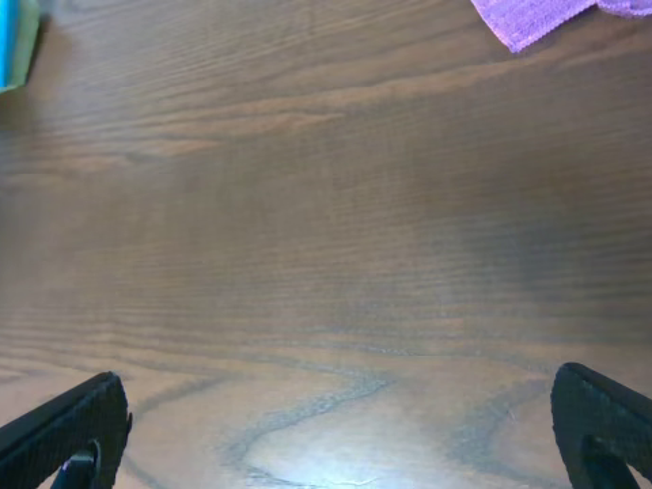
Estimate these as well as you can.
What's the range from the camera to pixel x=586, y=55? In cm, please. Approx. 25.7 cm
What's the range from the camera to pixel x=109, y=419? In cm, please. Approx. 9.0 cm
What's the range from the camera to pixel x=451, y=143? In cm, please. Approx. 27.4 cm
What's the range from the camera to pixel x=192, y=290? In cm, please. Approx. 31.8 cm
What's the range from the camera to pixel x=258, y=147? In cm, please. Approx. 33.5 cm
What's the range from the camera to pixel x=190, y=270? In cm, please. Approx. 32.4 cm
